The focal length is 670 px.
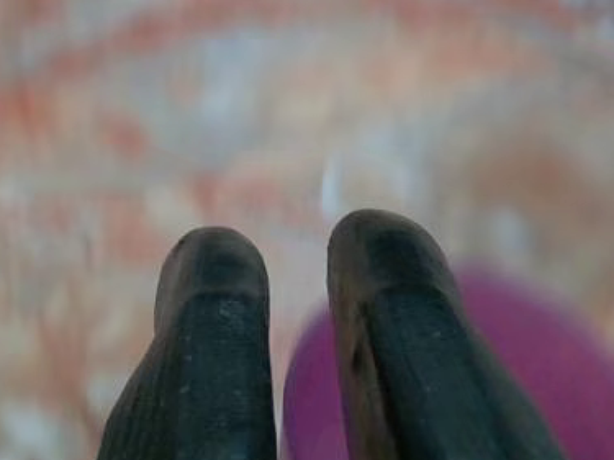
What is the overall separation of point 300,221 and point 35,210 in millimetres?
105

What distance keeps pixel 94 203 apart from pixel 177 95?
0.250 feet

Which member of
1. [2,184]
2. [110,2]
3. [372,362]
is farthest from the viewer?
[110,2]

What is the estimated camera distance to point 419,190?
294 millimetres

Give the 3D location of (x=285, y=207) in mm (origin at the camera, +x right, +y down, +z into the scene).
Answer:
(-9, -9, 275)

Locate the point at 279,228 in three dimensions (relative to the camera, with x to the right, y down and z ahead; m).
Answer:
(-0.012, 0.000, 0.267)

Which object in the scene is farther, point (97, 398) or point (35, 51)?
point (35, 51)

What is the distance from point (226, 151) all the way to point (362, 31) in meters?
0.124

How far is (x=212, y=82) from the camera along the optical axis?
0.319 metres

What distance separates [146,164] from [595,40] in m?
0.273

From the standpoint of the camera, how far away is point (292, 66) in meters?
0.337

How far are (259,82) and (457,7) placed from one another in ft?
0.474

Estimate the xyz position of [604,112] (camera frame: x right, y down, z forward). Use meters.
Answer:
(0.151, -0.060, 0.351)

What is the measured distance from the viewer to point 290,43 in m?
0.349

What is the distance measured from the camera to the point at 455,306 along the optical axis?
78mm

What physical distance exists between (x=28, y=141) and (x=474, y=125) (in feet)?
0.679

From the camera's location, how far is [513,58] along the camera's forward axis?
370mm

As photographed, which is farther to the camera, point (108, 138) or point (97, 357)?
point (108, 138)

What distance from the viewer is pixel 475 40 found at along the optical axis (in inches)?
14.84

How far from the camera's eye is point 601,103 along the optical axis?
0.355 meters

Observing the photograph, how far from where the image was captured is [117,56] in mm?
321

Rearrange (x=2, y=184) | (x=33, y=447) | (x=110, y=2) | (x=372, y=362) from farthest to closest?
1. (x=110, y=2)
2. (x=2, y=184)
3. (x=33, y=447)
4. (x=372, y=362)
